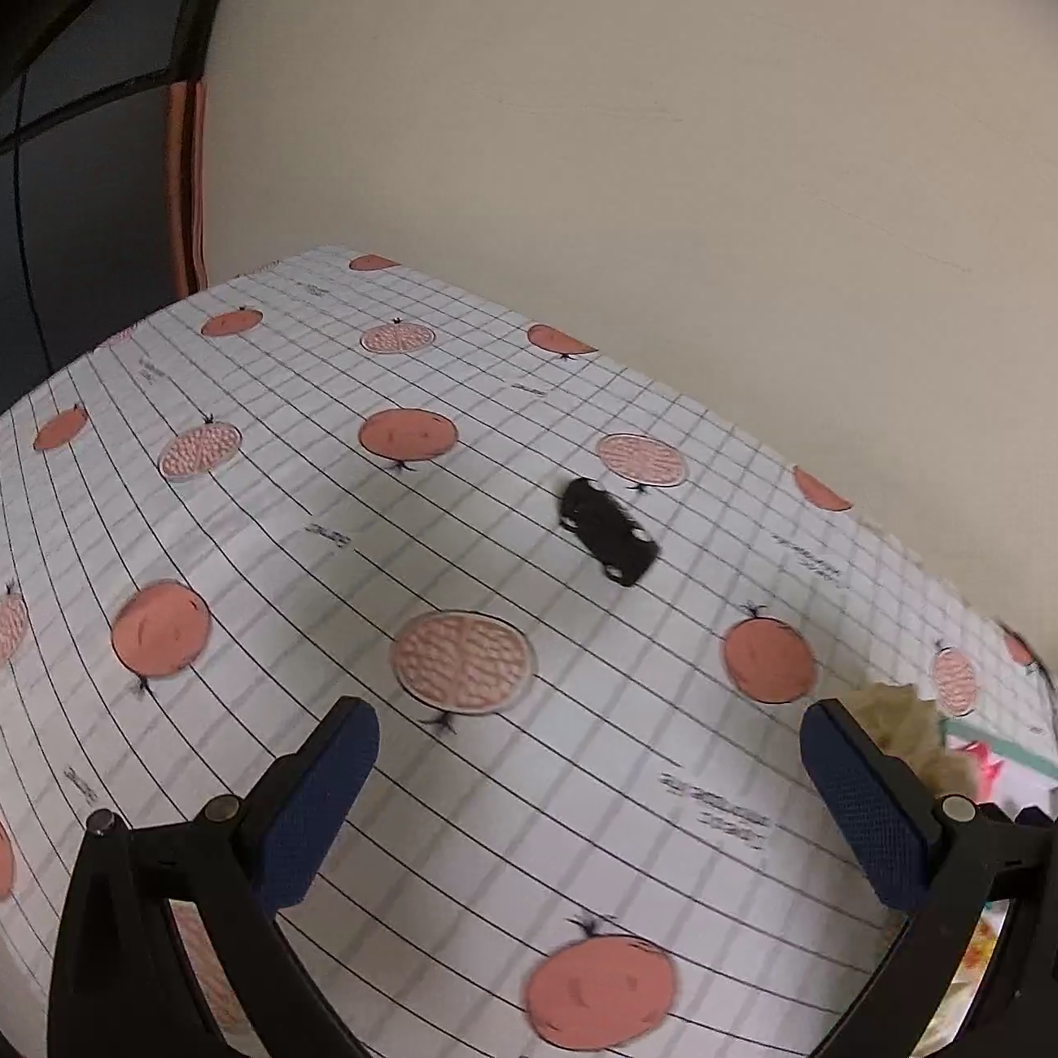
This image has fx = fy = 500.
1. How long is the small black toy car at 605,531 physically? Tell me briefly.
Taking its longest dimension, the small black toy car at 605,531 measures about 7.1 centimeters.
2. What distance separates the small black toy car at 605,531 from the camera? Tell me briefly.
The camera is separated from the small black toy car at 605,531 by 28.0 centimeters.
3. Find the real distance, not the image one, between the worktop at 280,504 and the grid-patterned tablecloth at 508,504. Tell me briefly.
The distance of the worktop at 280,504 from the grid-patterned tablecloth at 508,504 is about 14.1 centimeters.
